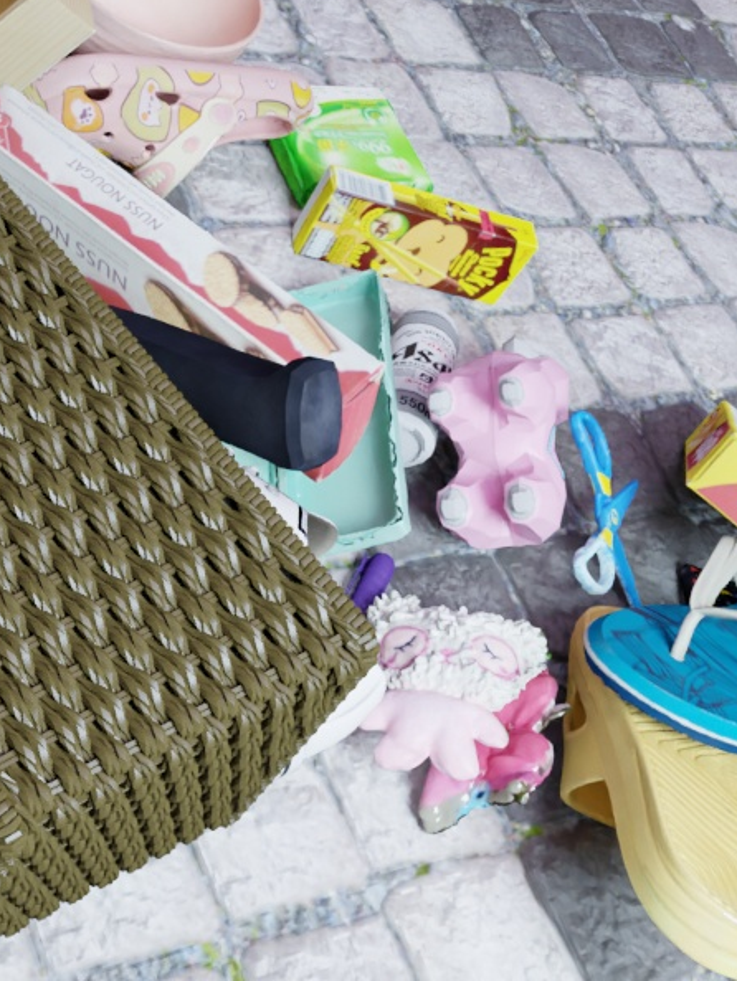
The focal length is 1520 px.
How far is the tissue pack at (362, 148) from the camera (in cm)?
103.5
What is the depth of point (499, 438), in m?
0.843
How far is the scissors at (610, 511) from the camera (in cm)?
87.8
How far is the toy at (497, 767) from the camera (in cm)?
75.3
